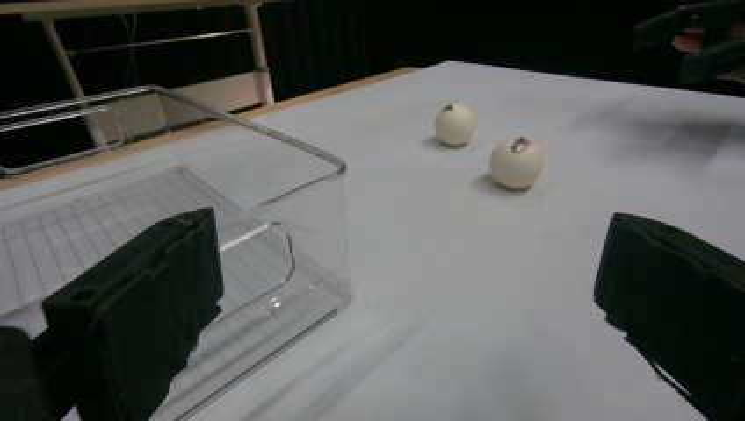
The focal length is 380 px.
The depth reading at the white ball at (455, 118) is 14 inches.
